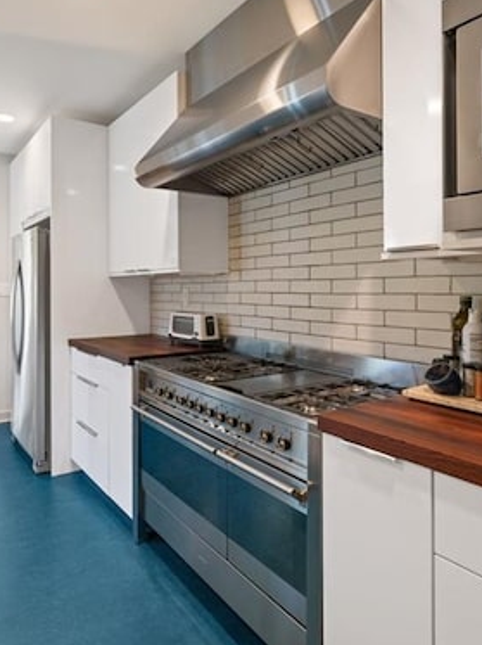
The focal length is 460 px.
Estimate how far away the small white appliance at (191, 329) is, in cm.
273.4
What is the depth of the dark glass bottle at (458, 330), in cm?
147.9
